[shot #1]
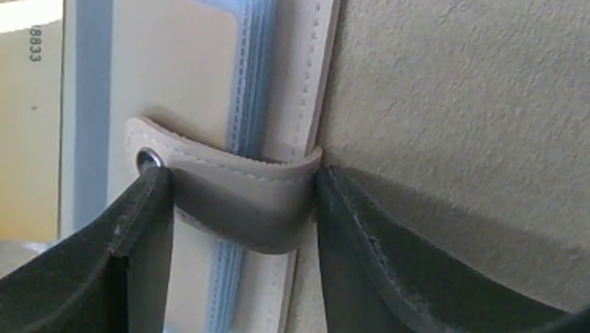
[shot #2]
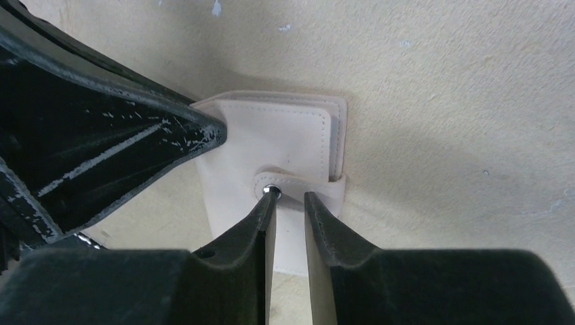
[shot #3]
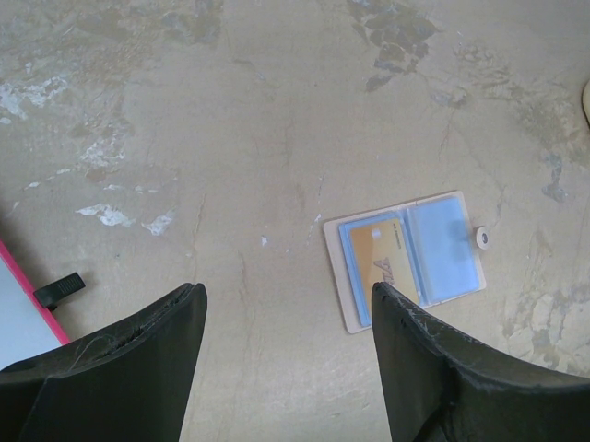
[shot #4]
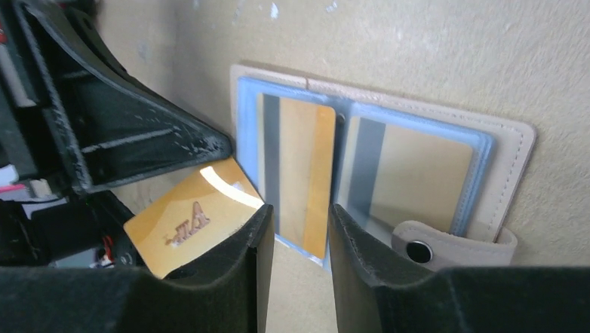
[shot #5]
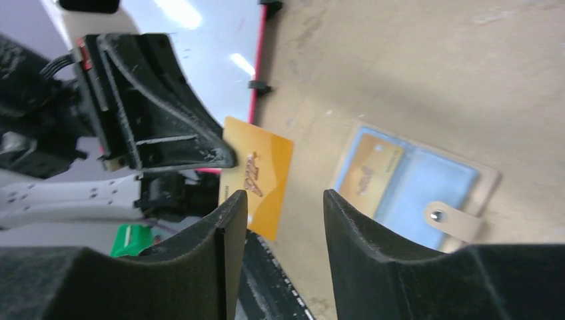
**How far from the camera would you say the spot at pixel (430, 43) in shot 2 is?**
Around 123 mm.

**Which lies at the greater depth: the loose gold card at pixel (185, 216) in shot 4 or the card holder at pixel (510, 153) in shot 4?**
The loose gold card.

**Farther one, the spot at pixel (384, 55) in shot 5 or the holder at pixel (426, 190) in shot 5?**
The spot at pixel (384, 55) in shot 5.

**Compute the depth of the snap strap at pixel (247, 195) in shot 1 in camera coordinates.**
Around 149 mm.

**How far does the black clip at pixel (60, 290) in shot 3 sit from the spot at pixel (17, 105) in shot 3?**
Around 150 mm.

